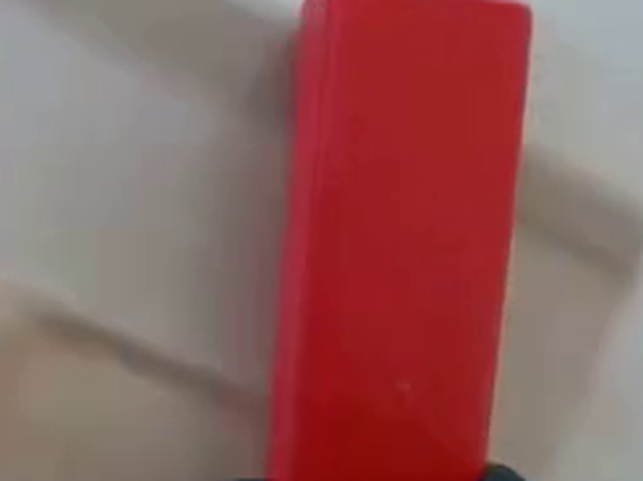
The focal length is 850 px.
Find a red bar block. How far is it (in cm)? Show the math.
Pixel: (411, 50)
Edges: (284, 304), (501, 319)
Apparent size = √((501 − 284)² + (319 − 304)²) = 218 px
True size ≈ 2.5 cm
Distance = focal length × true size ÷ apparent size = 850 × 2.5 ÷ 218 = 9.7 cm
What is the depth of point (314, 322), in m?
0.10
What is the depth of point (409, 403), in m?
0.10
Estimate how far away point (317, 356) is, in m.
0.10
